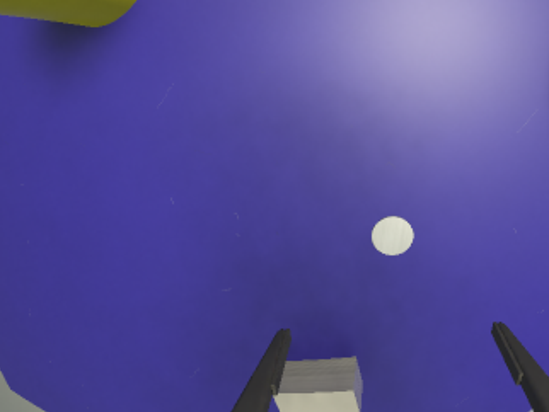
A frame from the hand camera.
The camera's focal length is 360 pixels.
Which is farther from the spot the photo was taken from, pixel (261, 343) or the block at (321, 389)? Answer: pixel (261, 343)
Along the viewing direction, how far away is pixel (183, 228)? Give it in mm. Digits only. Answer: 243
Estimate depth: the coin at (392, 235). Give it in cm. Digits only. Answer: 20.3
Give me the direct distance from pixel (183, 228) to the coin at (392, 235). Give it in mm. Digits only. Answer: 137
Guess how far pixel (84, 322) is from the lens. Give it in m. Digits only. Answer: 0.311
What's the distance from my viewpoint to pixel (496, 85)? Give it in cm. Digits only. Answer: 16.3
